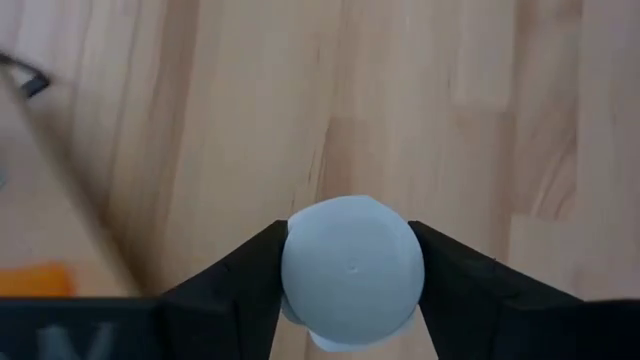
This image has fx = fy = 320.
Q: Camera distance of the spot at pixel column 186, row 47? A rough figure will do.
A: 25 centimetres.
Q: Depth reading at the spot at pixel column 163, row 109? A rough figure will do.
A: 25 centimetres.
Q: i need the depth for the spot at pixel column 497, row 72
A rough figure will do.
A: 24 centimetres.
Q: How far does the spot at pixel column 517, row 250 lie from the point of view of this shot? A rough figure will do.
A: 23 centimetres.
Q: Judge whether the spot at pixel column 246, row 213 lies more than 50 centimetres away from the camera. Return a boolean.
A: False
